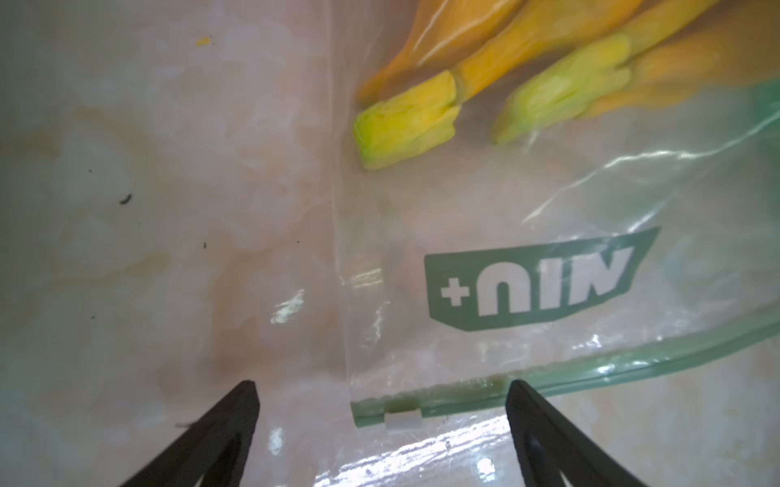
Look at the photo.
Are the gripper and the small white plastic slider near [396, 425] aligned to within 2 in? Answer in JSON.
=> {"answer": true}
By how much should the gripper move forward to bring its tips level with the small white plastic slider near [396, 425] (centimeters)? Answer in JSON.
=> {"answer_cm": 0.9}
